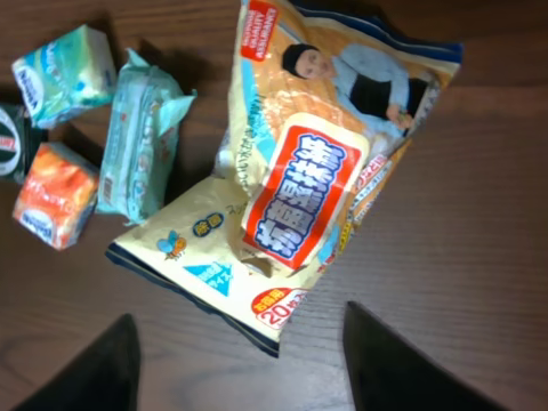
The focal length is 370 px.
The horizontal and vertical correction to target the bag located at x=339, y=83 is 54mm to the right and 49mm up.
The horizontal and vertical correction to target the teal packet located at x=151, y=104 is 50mm to the left and 32mm up.
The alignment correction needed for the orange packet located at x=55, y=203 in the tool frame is 138mm to the left and 49mm down.
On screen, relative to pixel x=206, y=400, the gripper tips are higher.
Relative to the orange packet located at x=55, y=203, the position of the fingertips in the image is lower.
